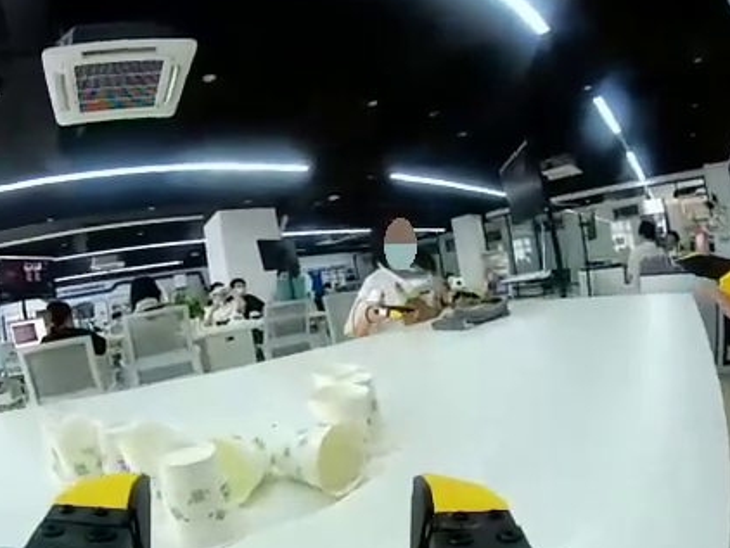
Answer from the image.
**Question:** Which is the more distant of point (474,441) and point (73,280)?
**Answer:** It's point (73,280).

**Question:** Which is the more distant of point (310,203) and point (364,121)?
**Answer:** It's point (310,203).

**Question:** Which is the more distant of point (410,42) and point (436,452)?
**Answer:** It's point (410,42).

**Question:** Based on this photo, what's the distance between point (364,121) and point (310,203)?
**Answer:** About 6.6 ft apart.

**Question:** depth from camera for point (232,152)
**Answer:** Looks like 12.3 ft.

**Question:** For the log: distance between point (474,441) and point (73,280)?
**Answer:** 17.9 ft or so.

